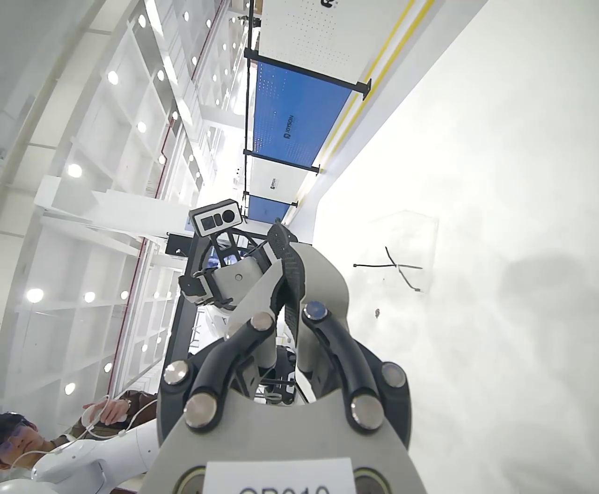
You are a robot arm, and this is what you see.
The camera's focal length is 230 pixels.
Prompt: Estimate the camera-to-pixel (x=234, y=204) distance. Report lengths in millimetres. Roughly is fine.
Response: roughly 316 mm

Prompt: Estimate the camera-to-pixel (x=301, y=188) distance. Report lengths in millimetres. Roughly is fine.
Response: roughly 3204 mm

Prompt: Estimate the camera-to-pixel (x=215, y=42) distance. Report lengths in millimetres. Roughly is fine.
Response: roughly 4610 mm

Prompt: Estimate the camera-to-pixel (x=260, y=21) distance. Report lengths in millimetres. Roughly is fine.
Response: roughly 1470 mm

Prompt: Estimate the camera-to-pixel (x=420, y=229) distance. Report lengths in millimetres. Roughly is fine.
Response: roughly 287 mm

